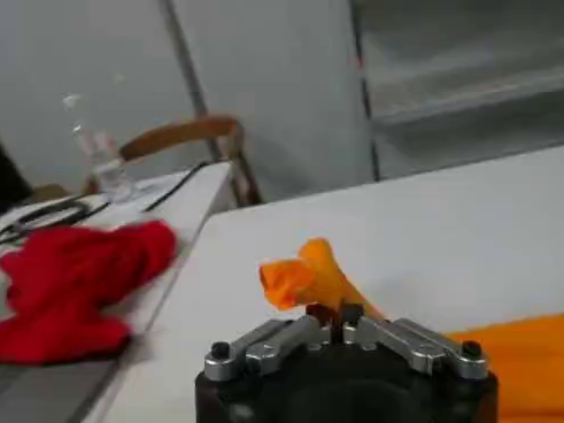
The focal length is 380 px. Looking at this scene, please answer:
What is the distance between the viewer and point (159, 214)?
2.410 feet

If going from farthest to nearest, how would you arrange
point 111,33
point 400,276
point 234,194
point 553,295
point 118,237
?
1. point 111,33
2. point 234,194
3. point 118,237
4. point 400,276
5. point 553,295

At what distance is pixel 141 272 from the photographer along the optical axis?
528 millimetres

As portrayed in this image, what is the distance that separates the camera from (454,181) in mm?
558

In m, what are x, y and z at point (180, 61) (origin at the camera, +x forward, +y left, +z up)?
(1.723, 0.445, 0.664)

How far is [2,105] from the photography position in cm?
194.0

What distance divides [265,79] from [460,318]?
1.555 m

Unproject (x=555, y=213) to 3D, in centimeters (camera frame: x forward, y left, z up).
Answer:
(42.8, -32.8, -0.2)

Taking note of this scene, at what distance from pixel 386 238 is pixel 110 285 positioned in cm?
34.8

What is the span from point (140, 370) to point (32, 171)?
2.098 m

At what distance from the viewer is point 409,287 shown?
384mm

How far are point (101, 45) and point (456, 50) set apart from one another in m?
1.511

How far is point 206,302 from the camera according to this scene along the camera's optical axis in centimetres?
45.5

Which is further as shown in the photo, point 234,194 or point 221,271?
point 234,194

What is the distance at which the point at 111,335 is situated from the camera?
40.4cm

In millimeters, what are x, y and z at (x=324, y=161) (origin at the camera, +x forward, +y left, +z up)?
(1846, -210, 243)

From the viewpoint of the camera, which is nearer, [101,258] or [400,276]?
[400,276]

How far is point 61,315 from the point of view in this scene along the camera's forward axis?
419 mm

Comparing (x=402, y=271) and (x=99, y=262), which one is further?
(x=99, y=262)

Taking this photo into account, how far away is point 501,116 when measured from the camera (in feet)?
4.781

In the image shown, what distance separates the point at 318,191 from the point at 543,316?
1.639 meters

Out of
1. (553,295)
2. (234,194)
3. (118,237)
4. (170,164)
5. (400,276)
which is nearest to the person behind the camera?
(553,295)

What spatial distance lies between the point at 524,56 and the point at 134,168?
1790 millimetres
